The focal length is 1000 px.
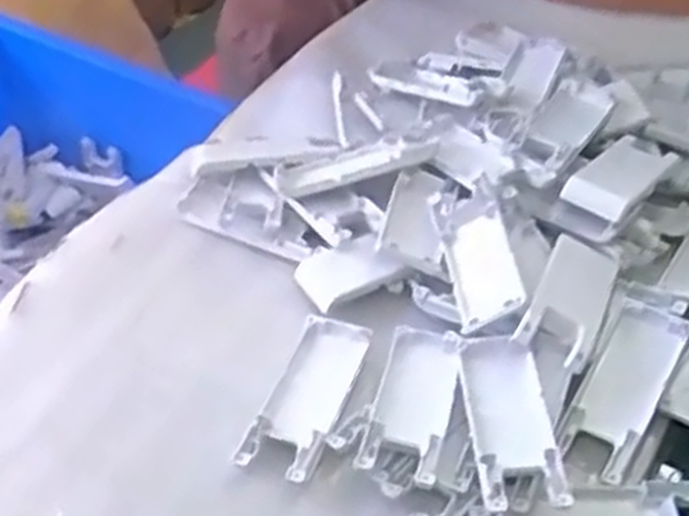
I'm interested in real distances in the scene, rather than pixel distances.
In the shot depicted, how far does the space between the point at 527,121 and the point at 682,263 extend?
135 mm

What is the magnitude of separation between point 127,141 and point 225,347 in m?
0.43

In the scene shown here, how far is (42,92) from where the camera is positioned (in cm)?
94.6

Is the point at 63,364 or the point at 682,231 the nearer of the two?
the point at 63,364

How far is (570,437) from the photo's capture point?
1.725ft

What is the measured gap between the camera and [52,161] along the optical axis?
3.223 ft

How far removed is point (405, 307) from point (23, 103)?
55.4 centimetres

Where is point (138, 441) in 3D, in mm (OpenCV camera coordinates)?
(-105, 94, 509)

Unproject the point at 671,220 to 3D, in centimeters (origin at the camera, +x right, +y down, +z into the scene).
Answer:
(21.2, -2.4, 65.7)

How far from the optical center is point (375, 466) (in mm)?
496

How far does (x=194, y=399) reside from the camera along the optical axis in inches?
21.29

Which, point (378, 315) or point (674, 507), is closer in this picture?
point (674, 507)

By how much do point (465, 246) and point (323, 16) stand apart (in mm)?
415

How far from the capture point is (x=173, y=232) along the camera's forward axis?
62.8cm

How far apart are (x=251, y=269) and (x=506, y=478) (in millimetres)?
208

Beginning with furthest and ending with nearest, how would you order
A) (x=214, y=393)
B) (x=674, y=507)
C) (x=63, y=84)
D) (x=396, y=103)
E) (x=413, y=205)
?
(x=63, y=84) → (x=396, y=103) → (x=413, y=205) → (x=214, y=393) → (x=674, y=507)

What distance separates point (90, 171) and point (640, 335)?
1.937ft

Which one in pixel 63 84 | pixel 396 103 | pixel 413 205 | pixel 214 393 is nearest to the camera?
pixel 214 393

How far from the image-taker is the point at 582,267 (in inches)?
23.84

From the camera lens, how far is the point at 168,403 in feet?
1.76

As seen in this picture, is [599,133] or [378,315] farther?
[599,133]

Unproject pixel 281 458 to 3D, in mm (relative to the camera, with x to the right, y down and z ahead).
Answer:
(-32, 102, 507)

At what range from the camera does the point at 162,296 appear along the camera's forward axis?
0.59m
